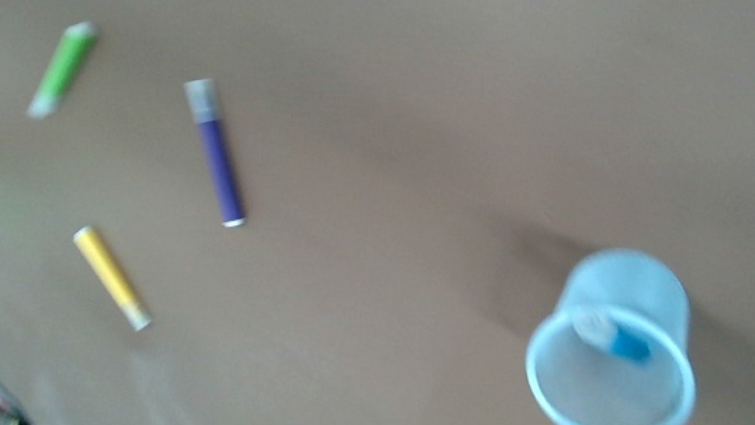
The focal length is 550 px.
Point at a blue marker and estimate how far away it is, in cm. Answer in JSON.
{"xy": [200, 90], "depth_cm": 46.6}
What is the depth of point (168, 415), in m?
0.70
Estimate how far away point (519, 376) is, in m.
0.44
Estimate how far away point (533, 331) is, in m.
0.42
